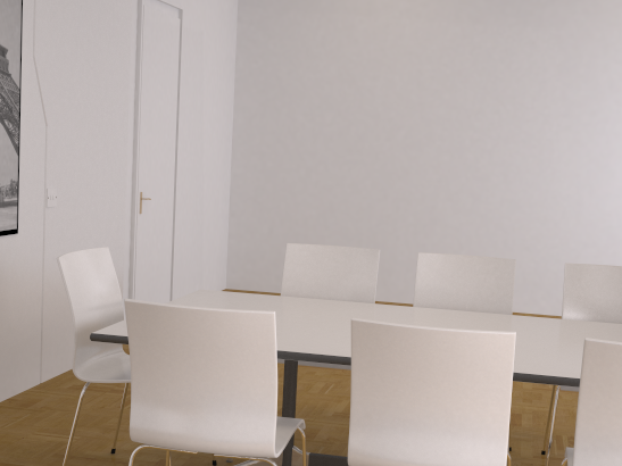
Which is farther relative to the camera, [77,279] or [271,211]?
[271,211]

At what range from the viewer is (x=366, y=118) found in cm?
933

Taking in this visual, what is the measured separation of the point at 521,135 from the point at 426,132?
0.85 metres

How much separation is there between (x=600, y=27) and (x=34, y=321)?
5682mm

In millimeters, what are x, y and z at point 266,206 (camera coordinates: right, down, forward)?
(-420, -253, 9596)

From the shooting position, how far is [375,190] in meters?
9.36

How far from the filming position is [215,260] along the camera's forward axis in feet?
30.7

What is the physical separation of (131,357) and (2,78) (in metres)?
2.45

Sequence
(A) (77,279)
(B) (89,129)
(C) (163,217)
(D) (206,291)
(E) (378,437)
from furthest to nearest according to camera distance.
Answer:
(C) (163,217), (B) (89,129), (D) (206,291), (A) (77,279), (E) (378,437)

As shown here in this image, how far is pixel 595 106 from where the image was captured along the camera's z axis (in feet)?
29.2

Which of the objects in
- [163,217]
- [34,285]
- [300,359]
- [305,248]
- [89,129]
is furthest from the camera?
[163,217]

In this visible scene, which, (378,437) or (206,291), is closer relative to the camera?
(378,437)

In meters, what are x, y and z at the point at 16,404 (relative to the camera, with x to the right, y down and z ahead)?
(-1.53, 0.89, 5.26)

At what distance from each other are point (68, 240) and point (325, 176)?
3.88m

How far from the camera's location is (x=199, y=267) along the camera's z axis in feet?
29.2

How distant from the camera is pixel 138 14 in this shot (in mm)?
7169

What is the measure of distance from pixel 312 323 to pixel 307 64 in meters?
5.77

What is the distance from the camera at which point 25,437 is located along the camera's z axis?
4.70 m

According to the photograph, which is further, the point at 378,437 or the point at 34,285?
the point at 34,285

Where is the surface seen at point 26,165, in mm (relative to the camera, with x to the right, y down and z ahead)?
(-1513, -360, 5397)

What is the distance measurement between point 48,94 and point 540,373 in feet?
11.2

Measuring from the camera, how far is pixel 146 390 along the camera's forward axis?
3.15 metres

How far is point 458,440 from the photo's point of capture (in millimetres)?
2940
